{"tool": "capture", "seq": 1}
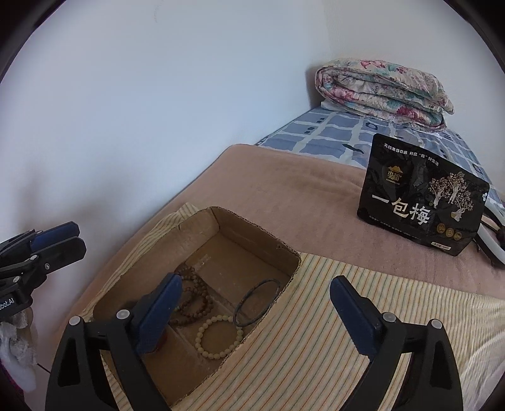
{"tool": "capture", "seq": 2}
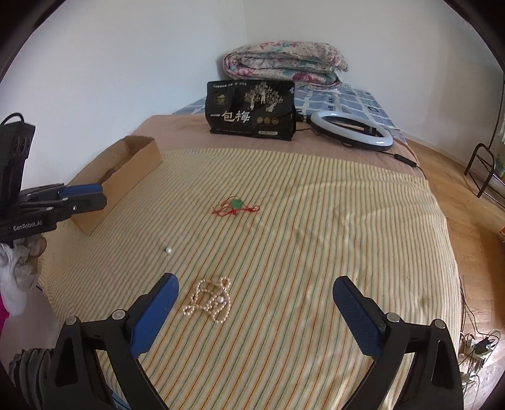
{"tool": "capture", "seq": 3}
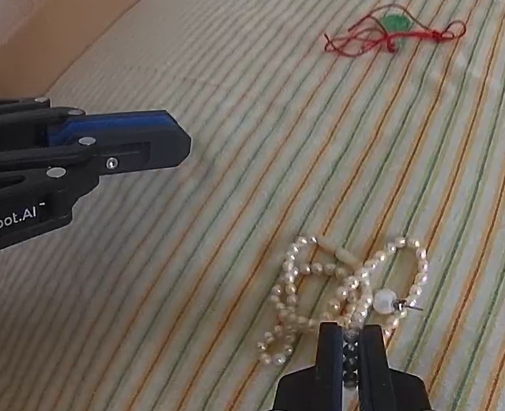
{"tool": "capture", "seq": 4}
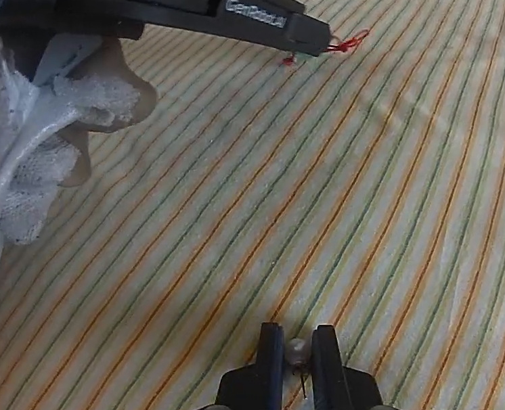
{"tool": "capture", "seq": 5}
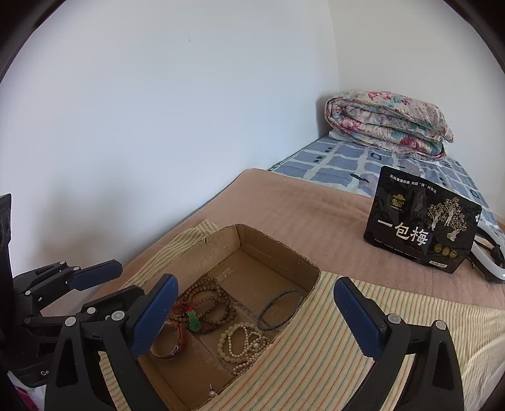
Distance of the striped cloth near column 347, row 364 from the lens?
17.2 cm.
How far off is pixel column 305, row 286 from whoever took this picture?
26.5 cm.
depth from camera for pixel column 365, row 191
49.4 cm.
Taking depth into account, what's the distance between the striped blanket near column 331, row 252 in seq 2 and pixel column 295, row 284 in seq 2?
6.6 cm.
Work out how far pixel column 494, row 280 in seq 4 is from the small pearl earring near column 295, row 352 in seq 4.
7.3 cm.
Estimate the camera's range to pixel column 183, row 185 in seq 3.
20.2 cm.
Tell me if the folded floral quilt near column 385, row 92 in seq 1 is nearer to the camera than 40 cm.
No.
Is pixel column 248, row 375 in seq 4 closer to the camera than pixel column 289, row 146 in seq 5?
Yes.
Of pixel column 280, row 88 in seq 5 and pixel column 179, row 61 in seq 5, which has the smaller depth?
Pixel column 179, row 61 in seq 5.
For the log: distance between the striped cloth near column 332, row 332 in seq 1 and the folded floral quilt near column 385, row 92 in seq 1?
101.3 cm.
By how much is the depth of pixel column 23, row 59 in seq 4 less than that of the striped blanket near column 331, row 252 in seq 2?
14.8 cm.
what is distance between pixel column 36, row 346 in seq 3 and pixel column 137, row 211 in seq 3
8.3 cm.
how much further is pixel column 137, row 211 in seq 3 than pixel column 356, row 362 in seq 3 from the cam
9.7 cm.
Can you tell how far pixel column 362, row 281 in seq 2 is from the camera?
20.5 cm.
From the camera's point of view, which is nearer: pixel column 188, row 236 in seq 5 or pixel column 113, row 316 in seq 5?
Pixel column 113, row 316 in seq 5.
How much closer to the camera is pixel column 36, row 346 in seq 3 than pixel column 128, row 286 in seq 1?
3.6 cm.
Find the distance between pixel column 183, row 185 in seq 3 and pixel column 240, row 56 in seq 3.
8.9 cm.
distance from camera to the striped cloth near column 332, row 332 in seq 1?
19.1 cm.
